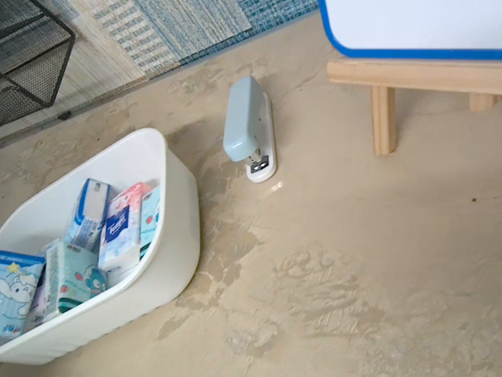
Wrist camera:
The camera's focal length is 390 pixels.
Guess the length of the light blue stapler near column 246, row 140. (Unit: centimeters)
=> Probably 9.9 cm.
